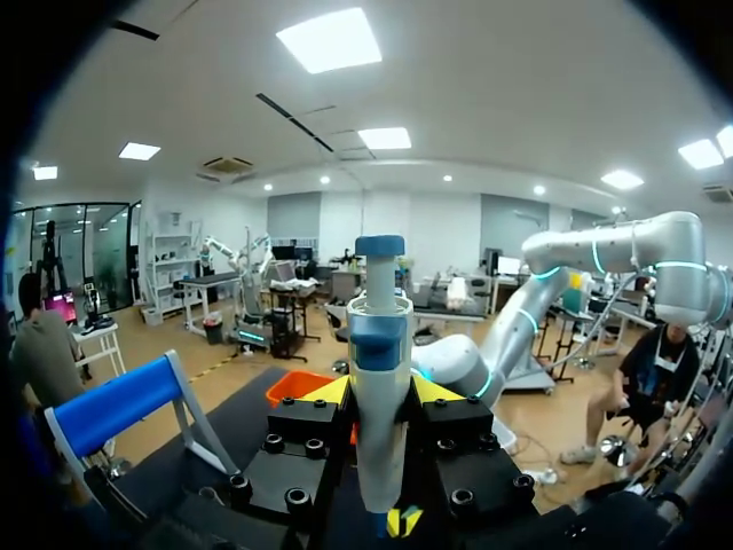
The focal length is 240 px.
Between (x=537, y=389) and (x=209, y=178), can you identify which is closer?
(x=537, y=389)

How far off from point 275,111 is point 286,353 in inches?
102.47

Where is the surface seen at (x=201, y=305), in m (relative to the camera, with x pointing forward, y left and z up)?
(3.955, 3.593, -0.368)

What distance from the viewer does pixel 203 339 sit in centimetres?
254.4

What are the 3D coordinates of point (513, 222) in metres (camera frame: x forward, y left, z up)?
(4.680, -2.984, 1.425)

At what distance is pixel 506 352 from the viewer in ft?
1.436

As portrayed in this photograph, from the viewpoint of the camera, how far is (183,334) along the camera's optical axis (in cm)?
257.0

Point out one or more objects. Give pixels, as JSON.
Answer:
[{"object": "pipette", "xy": [378, 345]}]

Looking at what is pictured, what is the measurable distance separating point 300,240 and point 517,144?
491.3 cm

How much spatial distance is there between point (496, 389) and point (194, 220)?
5346mm

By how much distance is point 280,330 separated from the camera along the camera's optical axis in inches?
105.98

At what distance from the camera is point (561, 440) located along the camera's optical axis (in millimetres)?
1106

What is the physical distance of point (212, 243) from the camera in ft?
7.378

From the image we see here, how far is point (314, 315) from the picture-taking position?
3991mm

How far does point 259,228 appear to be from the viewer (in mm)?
5682

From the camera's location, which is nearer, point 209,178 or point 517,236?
point 209,178

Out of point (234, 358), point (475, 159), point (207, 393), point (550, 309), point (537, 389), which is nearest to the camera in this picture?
point (207, 393)

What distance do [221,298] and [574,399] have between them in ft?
20.404
